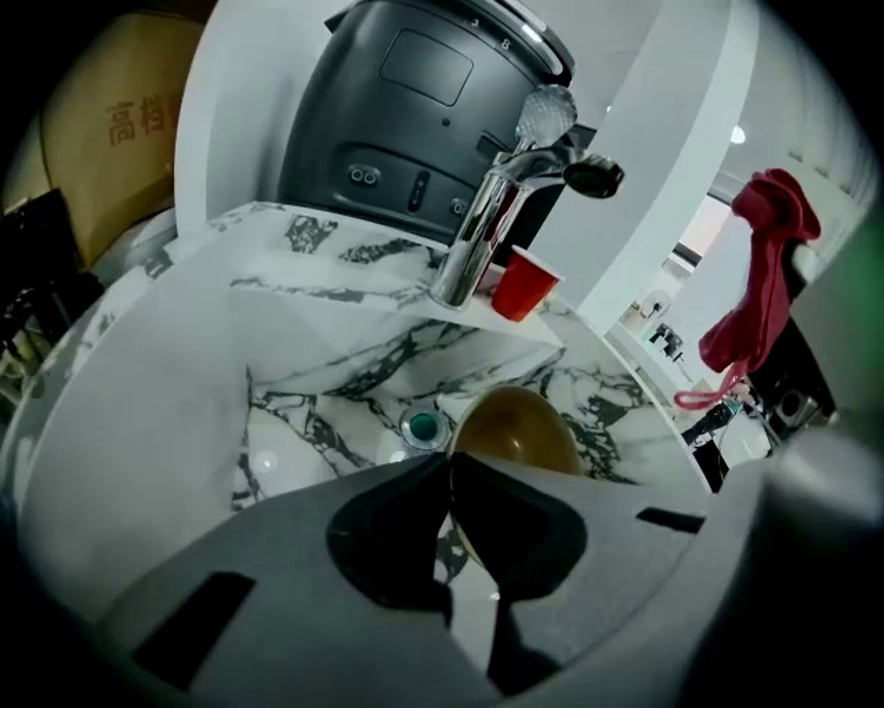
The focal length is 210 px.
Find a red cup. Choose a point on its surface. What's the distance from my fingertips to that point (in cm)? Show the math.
Where the fingertips would meet: at (458, 447), depth ≈ 11.0 cm
Red cup: at (525, 288), depth ≈ 22.3 cm
Ahead = object depth − fingertip depth = 22.3 − 11.0 = 11.3 cm
Right of the fingertips ≈ 8.5 cm
Down from the fingertips ≈ -12.6 cm
Distance = √(ahead² + right² + down²) = √(11.3² + 8.5² + (-12.6)²) = 18.9 cm
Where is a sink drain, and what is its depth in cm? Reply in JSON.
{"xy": [423, 429], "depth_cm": 24.7}
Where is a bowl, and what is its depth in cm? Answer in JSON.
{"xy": [520, 426], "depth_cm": 15.1}
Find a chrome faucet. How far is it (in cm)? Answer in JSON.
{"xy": [491, 208], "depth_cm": 15.4}
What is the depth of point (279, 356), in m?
0.165
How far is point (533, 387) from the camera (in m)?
0.338
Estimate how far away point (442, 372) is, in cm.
24.6
